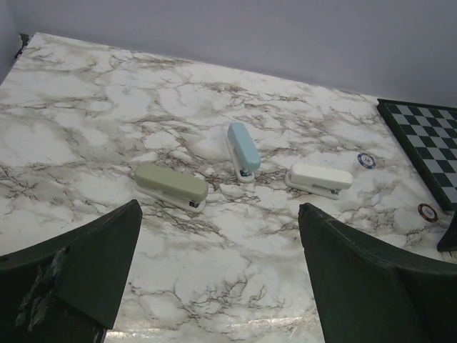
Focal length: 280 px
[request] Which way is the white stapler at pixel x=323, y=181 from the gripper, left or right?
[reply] Right.
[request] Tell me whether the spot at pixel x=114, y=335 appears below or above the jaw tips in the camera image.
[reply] Below.
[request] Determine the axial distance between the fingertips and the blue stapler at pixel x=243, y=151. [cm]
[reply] 23.0 cm.
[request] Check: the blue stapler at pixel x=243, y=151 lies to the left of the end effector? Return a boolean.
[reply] False
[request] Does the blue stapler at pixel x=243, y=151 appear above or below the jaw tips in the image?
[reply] Above.
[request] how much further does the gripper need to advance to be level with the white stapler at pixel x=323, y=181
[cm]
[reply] 20.4 cm.
